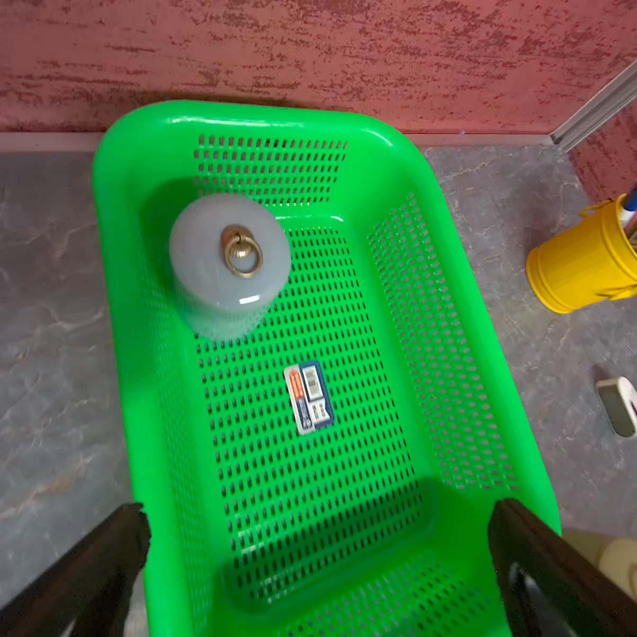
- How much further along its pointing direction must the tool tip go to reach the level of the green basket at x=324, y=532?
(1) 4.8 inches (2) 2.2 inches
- (1)
